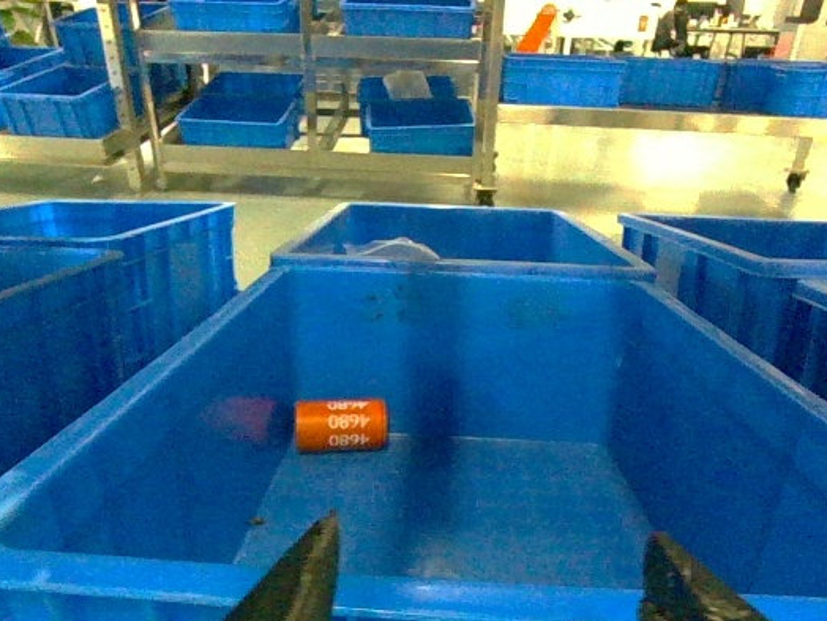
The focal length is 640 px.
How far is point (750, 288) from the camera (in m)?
0.596
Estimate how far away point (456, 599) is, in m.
0.159
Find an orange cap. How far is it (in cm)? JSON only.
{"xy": [341, 424], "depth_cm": 55.0}
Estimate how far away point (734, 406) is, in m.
0.350
